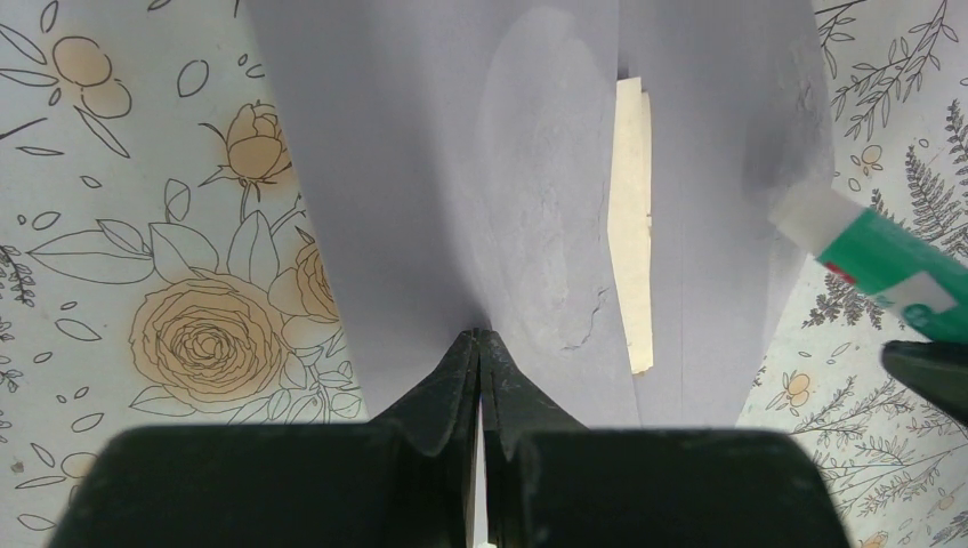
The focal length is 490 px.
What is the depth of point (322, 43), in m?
0.116
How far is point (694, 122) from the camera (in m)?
0.146
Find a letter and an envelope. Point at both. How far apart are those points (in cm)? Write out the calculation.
Letter: at (631, 228), depth ≈ 15.2 cm
Envelope: at (434, 171), depth ≈ 13.1 cm
Gap across the image ≈ 6.0 cm
Depth gap = 15.2 - 13.1 = 2.1 cm
Straight-line distance = sqrt(gap across the image^2 + depth gap^2) = sqrt(6.0^2 + 2.1^2) = 6.4 cm
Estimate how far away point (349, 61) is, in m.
0.118
